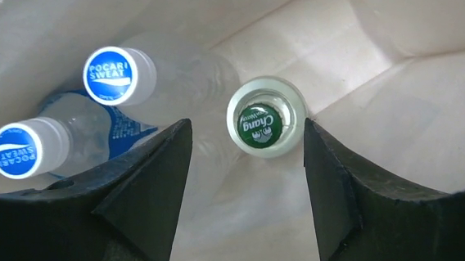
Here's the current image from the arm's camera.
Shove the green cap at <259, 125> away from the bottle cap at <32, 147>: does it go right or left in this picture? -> right
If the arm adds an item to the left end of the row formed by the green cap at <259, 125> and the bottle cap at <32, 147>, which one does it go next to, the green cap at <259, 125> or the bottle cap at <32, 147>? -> the bottle cap
